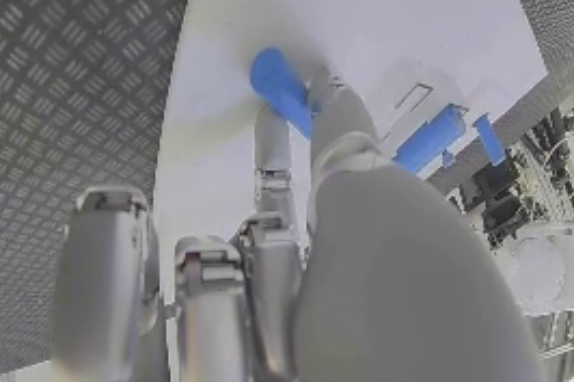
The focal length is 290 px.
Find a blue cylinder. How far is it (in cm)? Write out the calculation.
Position in the image: (272, 76)
Endpoints: (270, 105), (302, 82)
Size in the image = sqrt((302 - 270)^2 + (105 - 82)^2) = 39 px
Physical size: about 1.4 cm
Depth = focal length * physical size / size in the image = 290 * 1.4 / 39 = 10.4 cm
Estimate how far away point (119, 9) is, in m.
0.062
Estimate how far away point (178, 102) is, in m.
0.097
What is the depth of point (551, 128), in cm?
66.4
